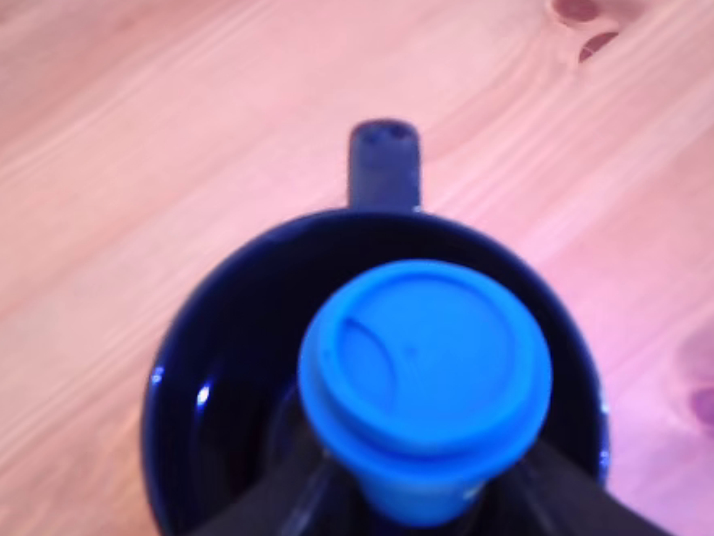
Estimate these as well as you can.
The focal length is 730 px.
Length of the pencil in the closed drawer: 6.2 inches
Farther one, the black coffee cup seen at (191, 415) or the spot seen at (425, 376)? the black coffee cup
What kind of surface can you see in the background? It is a light wooden surface with visible grain and knots.
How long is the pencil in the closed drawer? The pencil in the closed drawer is 6.2 inches long.
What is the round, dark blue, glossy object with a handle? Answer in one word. Mug
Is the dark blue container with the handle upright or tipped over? It is upright.
